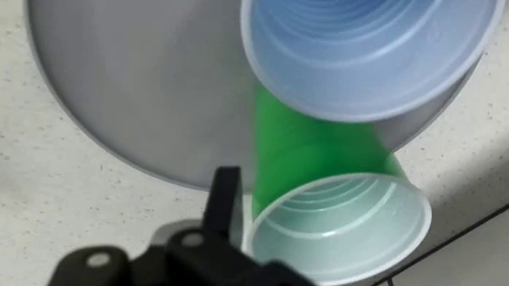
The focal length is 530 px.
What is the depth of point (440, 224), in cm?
48.2
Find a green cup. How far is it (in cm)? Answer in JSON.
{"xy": [340, 212], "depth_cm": 31.3}
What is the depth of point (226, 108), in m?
0.353
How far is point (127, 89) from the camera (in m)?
0.330
